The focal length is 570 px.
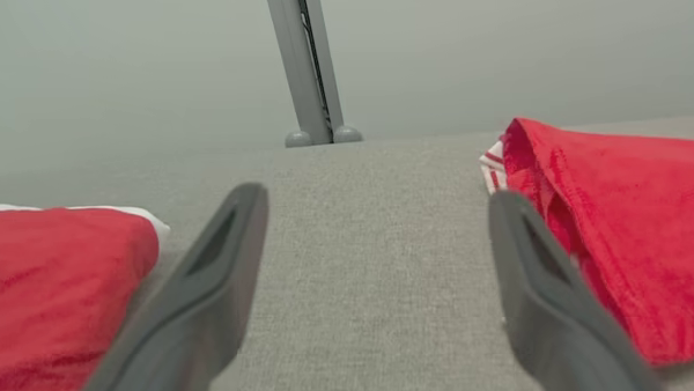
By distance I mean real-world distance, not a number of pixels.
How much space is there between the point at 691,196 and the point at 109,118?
0.797 meters

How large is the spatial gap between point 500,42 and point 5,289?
0.588m

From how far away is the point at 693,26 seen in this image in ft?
2.103

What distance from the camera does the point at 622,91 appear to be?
70.1 cm

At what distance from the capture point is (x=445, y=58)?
0.720 meters

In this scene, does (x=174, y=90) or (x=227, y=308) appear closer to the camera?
(x=227, y=308)

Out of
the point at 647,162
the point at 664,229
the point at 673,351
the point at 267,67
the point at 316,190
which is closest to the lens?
the point at 673,351

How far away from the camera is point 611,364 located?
0.071 meters

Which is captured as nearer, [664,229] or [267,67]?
[664,229]

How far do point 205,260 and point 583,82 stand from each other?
0.711m

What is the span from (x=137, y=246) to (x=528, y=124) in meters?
0.230

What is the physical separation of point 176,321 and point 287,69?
0.720m

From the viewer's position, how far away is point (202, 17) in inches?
29.30

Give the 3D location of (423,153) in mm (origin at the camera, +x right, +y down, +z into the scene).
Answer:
(61, -34, 451)

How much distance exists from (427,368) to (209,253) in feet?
0.637

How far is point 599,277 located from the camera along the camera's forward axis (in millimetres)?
261

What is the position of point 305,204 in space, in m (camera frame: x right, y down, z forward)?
(-0.029, 0.005, 0.405)

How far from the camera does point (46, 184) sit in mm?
535

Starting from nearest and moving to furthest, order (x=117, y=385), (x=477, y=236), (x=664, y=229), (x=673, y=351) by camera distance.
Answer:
1. (x=117, y=385)
2. (x=673, y=351)
3. (x=664, y=229)
4. (x=477, y=236)

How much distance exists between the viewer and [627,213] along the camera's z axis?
10.50 inches

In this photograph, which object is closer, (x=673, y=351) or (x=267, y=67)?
(x=673, y=351)

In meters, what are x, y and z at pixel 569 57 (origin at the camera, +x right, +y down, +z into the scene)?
(0.277, -0.173, 0.689)

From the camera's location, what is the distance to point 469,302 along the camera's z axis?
29.1 centimetres
